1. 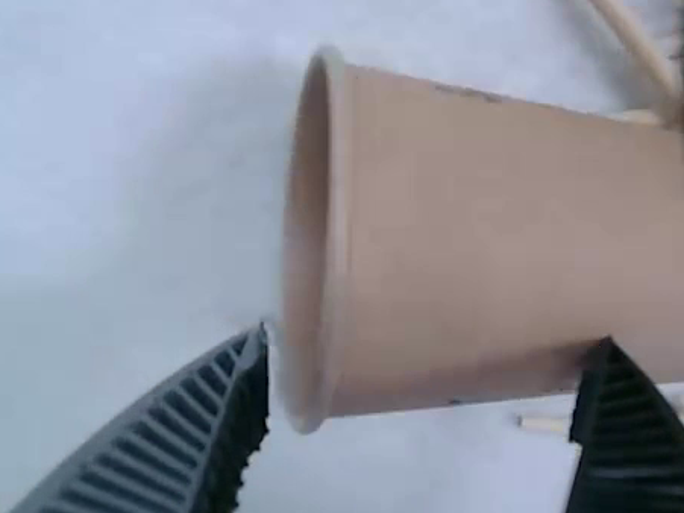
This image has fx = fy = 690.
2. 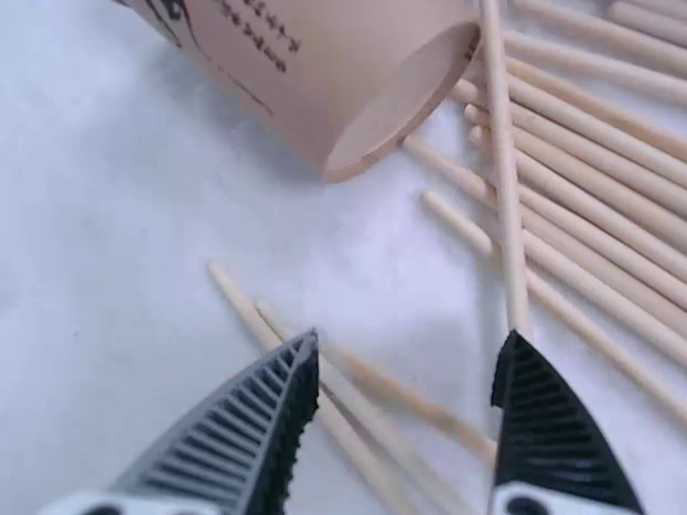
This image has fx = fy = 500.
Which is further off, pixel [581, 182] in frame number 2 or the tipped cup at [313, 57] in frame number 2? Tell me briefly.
The farther one is pixel [581, 182] in frame number 2.

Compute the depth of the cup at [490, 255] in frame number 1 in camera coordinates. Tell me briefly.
111 millimetres or so.

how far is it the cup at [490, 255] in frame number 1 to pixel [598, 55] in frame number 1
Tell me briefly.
My estimate is 68 millimetres.

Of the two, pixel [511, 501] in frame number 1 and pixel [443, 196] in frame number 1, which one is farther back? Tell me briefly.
That would be pixel [511, 501] in frame number 1.

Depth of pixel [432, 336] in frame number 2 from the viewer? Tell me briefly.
Roughly 129 millimetres from the viewpoint.

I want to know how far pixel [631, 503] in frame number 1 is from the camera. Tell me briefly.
It's roughly 91 millimetres from the lens.

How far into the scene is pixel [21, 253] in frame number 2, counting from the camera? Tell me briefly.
It's 151 millimetres away.

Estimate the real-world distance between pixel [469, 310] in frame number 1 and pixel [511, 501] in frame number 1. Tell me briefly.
128 millimetres or so.

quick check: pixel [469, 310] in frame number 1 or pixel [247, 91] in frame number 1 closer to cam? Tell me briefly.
Looks like pixel [469, 310] in frame number 1.

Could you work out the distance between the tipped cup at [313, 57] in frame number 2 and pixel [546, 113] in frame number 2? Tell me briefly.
Estimated: 66 millimetres.

